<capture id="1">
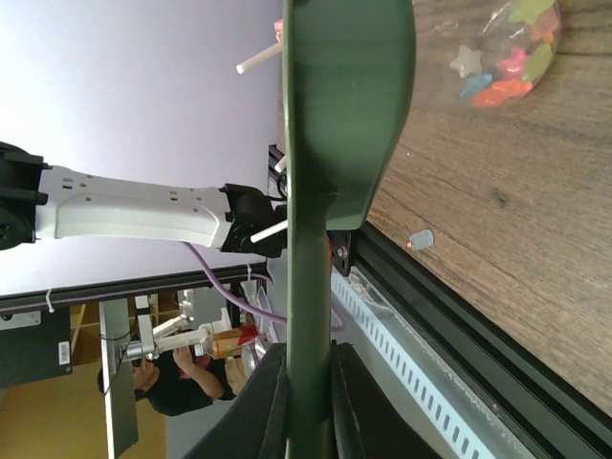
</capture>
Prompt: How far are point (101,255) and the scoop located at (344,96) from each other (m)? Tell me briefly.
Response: About 0.806 m apart.

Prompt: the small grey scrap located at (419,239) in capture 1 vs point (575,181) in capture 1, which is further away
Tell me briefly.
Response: The small grey scrap located at (419,239) in capture 1, I'd say.

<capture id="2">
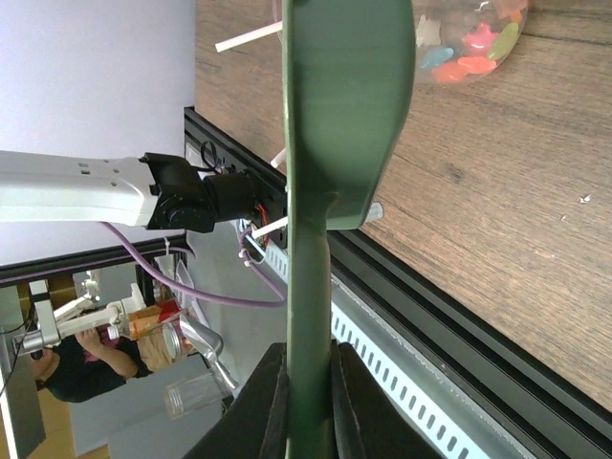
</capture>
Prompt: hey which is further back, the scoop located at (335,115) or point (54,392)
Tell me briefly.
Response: Point (54,392).

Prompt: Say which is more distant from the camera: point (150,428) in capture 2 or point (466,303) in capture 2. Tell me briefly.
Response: Point (150,428) in capture 2 lies farther out.

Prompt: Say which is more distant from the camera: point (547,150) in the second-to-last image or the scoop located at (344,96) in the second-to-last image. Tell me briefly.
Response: Point (547,150) in the second-to-last image, by depth.

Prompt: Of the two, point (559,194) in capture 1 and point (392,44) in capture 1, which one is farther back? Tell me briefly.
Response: Point (559,194) in capture 1 is further.

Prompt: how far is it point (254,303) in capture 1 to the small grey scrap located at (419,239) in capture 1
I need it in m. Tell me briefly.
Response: roughly 0.811 m

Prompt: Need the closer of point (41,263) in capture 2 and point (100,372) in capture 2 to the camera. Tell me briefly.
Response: Point (41,263) in capture 2, by the look of it.

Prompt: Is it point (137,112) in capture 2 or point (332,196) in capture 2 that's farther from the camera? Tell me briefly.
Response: The more distant is point (137,112) in capture 2.

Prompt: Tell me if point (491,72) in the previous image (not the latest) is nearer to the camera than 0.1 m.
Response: No

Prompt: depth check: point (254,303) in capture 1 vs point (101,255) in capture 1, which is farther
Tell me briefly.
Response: Point (254,303) in capture 1 is more distant.

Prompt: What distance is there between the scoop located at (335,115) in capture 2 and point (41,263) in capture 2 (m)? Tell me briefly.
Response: Estimated: 0.803 m.

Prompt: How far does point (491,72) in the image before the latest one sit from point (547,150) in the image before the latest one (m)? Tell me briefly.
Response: That's roughly 0.067 m.

